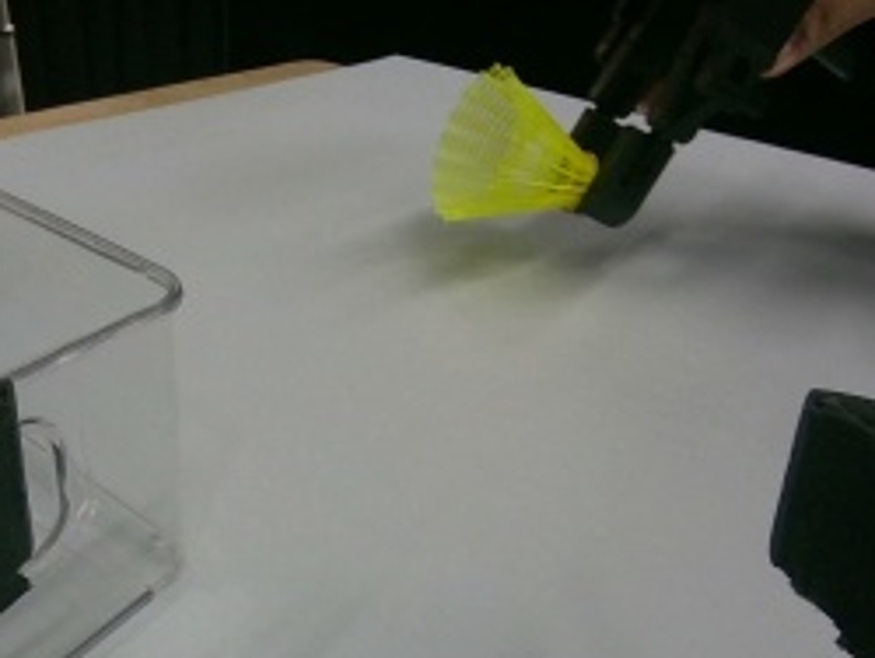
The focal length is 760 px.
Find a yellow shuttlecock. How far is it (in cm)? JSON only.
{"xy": [512, 166], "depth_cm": 31.6}
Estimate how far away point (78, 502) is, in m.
0.147
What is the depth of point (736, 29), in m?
0.276
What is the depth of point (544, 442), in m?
0.246
